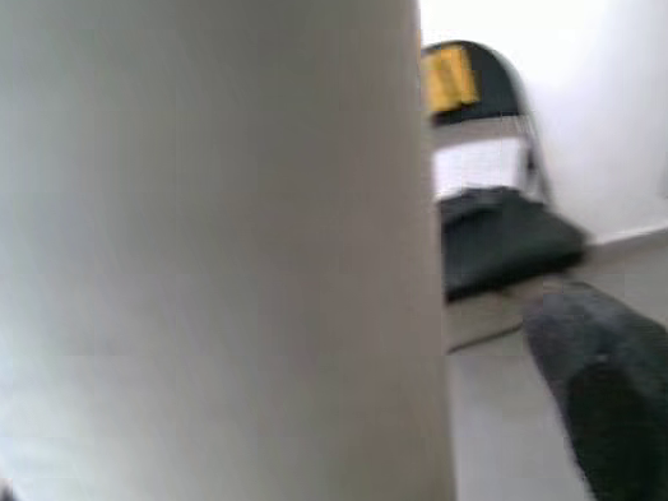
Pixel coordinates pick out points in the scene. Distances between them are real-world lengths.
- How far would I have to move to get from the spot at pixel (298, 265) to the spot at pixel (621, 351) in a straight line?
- About 5 cm.
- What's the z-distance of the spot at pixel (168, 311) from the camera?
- About 5 cm.
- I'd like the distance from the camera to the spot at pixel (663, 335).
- About 7 cm.
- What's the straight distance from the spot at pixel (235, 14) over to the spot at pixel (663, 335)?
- About 7 cm.
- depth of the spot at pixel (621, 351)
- About 7 cm.
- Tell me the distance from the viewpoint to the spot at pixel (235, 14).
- About 4 cm.
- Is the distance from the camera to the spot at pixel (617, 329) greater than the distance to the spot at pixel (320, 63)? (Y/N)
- Y.
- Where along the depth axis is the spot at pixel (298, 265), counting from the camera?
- About 5 cm.
